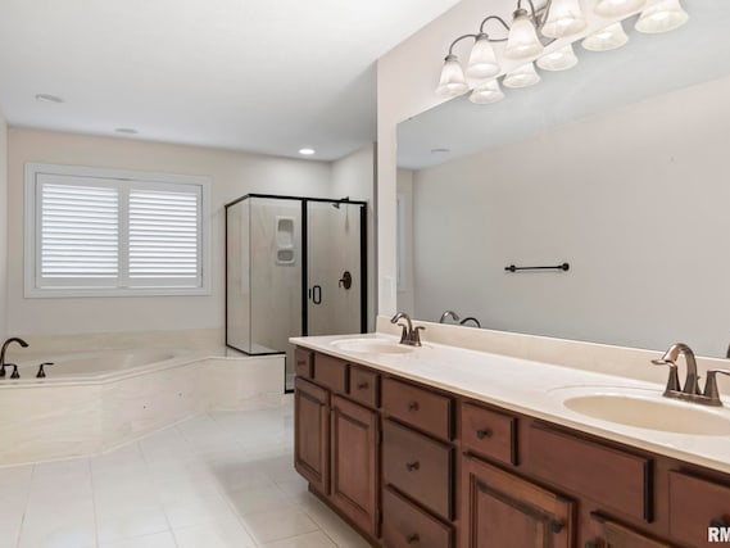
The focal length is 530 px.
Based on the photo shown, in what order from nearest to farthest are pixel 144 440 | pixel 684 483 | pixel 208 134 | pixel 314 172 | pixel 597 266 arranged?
pixel 684 483 < pixel 597 266 < pixel 144 440 < pixel 208 134 < pixel 314 172

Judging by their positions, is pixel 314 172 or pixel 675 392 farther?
pixel 314 172

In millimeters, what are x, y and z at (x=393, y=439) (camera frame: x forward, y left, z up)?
(2064, -109, -639)

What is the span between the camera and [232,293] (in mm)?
5396

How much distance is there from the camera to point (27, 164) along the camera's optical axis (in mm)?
4694

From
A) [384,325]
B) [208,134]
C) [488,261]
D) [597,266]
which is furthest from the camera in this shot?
[208,134]

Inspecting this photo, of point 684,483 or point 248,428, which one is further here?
point 248,428

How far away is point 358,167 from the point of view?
540cm

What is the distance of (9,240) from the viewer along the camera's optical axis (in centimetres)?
462

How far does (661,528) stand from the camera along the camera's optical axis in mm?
1116

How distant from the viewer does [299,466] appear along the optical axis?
9.41 ft

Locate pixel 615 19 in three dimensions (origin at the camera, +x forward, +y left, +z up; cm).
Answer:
(190, -89, 90)

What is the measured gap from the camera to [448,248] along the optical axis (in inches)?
112

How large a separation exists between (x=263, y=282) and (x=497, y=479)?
3745 mm

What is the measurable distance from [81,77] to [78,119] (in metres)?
1.05

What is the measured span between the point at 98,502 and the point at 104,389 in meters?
1.03

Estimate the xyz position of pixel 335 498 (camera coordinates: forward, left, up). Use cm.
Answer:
(249, 14, -105)

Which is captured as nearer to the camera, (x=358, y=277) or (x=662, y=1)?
(x=662, y=1)

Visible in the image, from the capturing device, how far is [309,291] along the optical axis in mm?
5081

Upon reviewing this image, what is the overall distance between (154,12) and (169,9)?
92 mm

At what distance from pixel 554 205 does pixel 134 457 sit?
3008 millimetres

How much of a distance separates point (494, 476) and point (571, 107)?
144cm

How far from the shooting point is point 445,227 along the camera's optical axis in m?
2.87
